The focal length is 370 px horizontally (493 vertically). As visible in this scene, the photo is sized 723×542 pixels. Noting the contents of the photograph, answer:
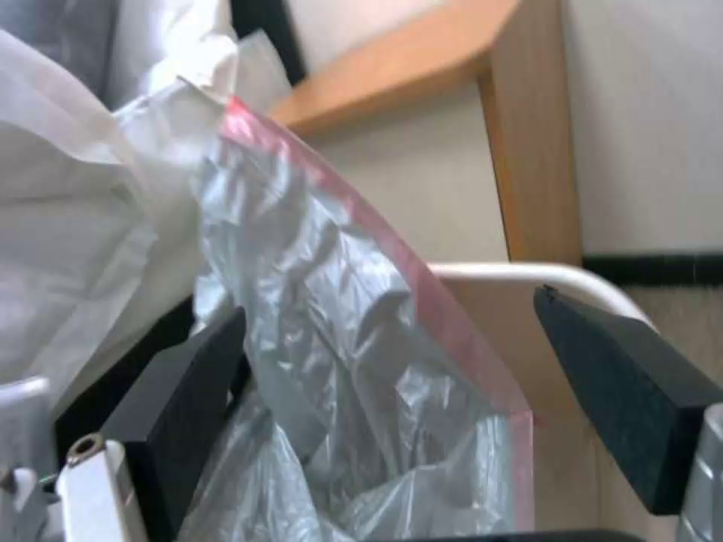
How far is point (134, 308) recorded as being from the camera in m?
0.448

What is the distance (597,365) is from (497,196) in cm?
26.6

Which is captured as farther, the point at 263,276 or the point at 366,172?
the point at 366,172

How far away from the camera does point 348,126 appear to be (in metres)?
0.375

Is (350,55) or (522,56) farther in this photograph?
(350,55)

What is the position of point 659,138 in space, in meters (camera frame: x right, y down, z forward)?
(0.445, -0.151, 0.543)

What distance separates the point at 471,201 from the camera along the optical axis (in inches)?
14.16

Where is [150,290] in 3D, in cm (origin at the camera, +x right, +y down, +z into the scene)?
(-27.1, 1.7, 46.5)

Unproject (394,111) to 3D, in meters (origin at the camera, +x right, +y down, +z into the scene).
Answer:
(0.030, -0.116, 0.350)

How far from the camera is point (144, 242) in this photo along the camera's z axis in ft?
1.418

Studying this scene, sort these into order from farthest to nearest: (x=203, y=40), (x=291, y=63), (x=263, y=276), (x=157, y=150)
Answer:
(x=291, y=63)
(x=203, y=40)
(x=157, y=150)
(x=263, y=276)

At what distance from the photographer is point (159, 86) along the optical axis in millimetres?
576

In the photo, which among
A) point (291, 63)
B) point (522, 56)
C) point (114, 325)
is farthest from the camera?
point (291, 63)

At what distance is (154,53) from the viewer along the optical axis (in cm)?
60.0

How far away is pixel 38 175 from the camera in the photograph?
345mm

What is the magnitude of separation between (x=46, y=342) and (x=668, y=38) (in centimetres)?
80.0

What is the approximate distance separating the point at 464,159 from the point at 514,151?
0.045 metres

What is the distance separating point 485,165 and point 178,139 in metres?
0.448

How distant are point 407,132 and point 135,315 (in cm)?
36.7

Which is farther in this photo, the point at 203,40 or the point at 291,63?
the point at 291,63

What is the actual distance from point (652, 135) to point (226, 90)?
0.663 metres

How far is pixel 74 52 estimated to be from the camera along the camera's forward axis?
0.523 m

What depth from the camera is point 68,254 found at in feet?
1.266
